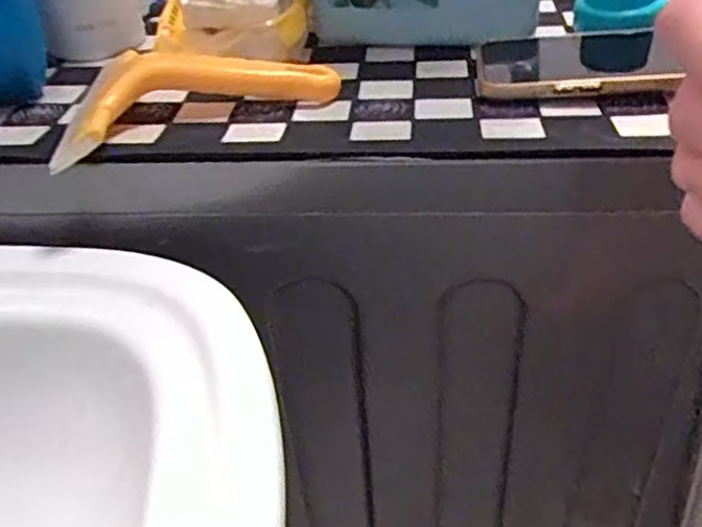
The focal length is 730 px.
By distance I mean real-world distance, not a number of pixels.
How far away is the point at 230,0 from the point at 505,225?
21.6 centimetres

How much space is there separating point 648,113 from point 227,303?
24.5 cm

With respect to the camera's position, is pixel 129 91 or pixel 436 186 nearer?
pixel 436 186

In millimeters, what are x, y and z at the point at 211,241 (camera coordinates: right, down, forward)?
(-78, -13, 408)

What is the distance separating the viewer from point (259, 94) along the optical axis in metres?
0.422

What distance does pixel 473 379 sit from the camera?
0.466 metres

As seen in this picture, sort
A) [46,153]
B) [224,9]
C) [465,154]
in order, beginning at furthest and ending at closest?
1. [224,9]
2. [46,153]
3. [465,154]

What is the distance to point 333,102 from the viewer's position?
42.4 centimetres

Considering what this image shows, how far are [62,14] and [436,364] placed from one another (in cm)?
33.3

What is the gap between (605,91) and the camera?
1.302ft

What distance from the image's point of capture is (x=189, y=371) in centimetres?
34.0

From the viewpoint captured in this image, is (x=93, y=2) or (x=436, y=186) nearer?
(x=436, y=186)

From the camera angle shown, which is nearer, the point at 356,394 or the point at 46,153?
the point at 46,153

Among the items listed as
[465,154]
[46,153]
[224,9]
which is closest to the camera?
[465,154]

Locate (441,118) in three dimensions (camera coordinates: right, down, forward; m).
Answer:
(0.050, -0.080, 0.404)

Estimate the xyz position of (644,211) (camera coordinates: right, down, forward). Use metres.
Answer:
(0.151, -0.027, 0.372)

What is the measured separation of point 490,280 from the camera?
0.411 m

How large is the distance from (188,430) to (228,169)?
0.132 metres

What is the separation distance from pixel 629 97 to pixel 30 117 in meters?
0.348

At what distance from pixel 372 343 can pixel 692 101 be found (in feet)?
0.899

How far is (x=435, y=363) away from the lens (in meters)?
0.461

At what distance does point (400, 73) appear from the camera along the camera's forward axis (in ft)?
1.484

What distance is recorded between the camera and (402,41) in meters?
0.481
